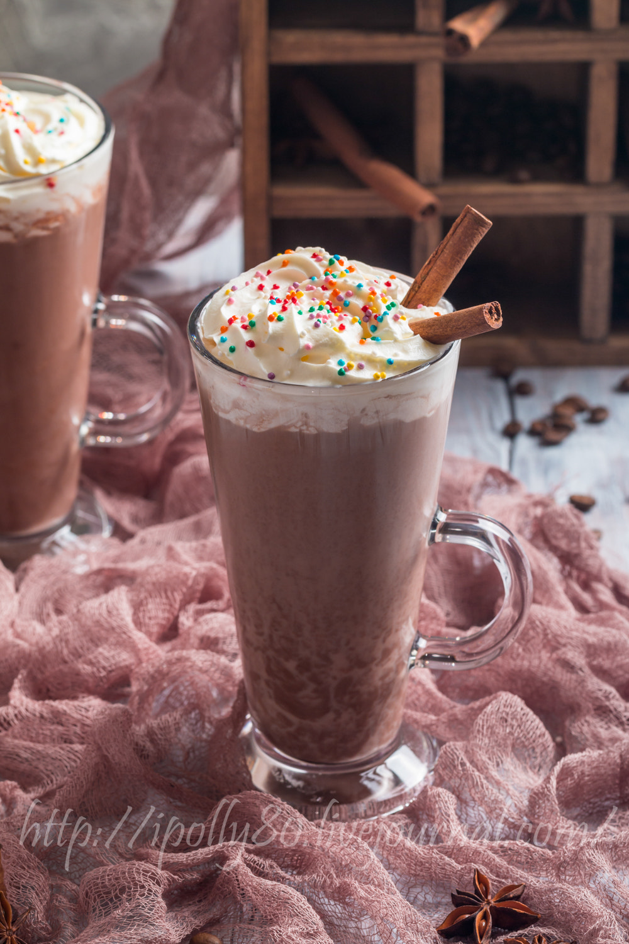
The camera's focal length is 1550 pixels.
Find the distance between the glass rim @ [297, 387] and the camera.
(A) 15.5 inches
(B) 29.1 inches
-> (A)
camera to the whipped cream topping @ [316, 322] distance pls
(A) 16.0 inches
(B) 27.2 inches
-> (A)
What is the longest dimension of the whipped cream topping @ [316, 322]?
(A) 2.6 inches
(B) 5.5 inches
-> (A)
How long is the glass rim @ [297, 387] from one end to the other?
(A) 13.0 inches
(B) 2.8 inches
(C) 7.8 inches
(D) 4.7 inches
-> (B)
